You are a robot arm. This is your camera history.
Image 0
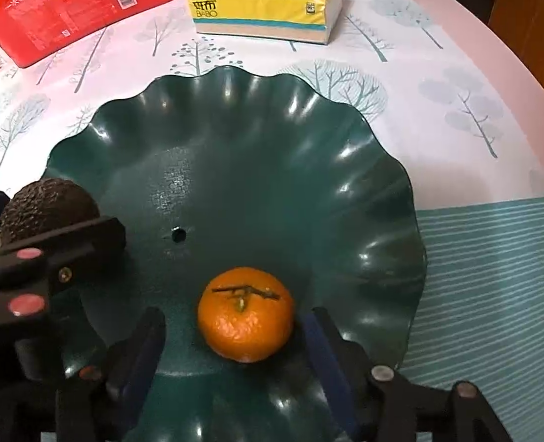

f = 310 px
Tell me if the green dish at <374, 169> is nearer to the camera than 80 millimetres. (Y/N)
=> N.
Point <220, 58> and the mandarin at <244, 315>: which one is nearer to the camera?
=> That's the mandarin at <244, 315>.
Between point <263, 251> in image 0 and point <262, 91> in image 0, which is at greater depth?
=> That would be point <262, 91> in image 0.
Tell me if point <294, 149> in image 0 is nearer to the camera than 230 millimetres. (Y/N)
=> Y.
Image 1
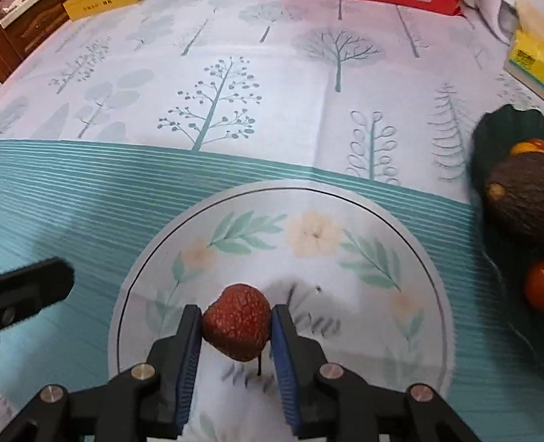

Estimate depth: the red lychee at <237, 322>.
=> Around 111 millimetres.
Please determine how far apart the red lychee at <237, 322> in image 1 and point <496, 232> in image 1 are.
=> It comes to 153 millimetres.
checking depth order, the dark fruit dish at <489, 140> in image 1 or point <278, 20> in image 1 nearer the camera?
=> Closer: the dark fruit dish at <489, 140> in image 1
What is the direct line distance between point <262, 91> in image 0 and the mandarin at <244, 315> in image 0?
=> 137 millimetres
